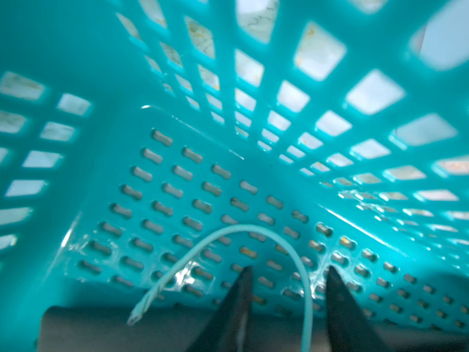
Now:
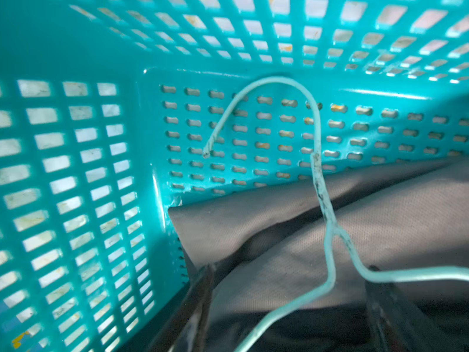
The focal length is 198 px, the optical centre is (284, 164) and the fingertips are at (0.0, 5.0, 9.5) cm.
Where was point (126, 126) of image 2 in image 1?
[64, 160]
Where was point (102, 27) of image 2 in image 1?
[132, 49]
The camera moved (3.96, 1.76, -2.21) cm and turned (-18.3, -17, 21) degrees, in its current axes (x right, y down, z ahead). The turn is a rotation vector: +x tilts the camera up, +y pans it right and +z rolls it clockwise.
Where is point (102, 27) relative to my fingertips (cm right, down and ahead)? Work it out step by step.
Match in image 1: (132, 49)
Lens distortion: small, but non-square pixels can throw off triangulation
Depth ≈ 9.2 cm
Right of the camera ≈ -8.6 cm
Down from the camera ≈ -6.0 cm
From the fingertips = (right, down, depth) - fingertips = (-8.6, -6.0, 9.2) - (0.0, 5.0, 9.5) = (-8.6, -11.0, -0.3) cm
Would the fingertips close on that exact spot? no
